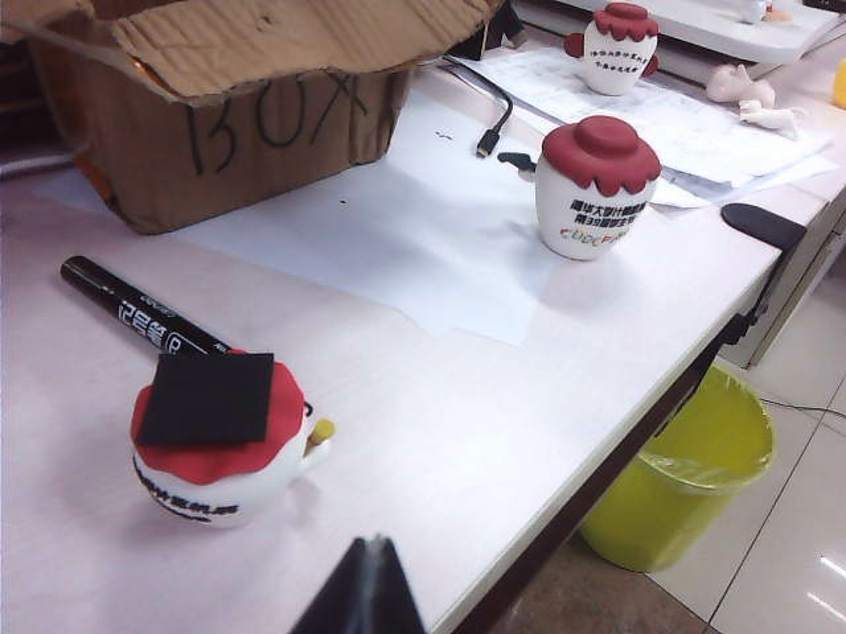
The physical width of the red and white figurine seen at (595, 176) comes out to 61 millimeters.
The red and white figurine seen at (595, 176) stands 75 millimeters high.
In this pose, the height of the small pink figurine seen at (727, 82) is 30 millimeters.
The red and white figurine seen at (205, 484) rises 51 millimeters from the table.
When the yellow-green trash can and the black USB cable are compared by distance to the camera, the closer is the black USB cable.
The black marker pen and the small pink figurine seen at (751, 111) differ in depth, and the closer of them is the black marker pen.
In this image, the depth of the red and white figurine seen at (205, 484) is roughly 173 millimeters.
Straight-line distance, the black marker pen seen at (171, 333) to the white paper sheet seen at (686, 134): 451 millimeters.
